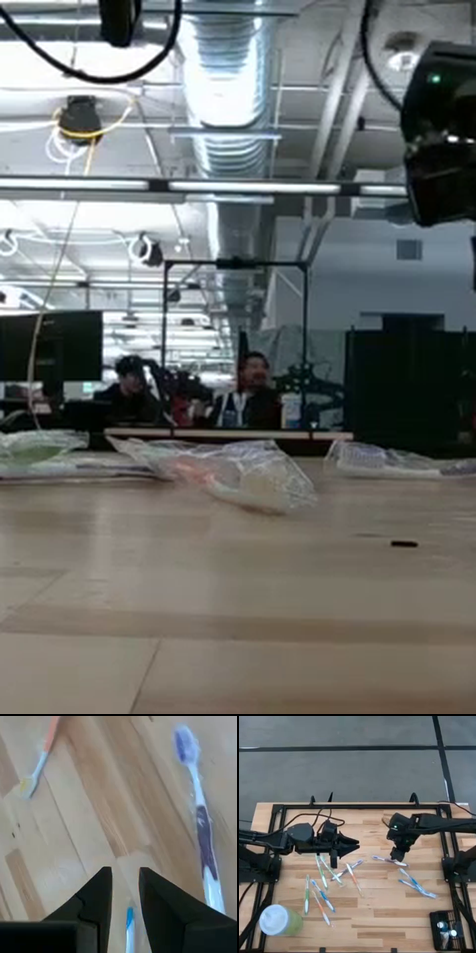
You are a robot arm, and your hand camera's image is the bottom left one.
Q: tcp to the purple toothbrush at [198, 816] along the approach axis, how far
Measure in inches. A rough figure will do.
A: 3 in
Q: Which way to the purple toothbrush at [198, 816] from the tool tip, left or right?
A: right
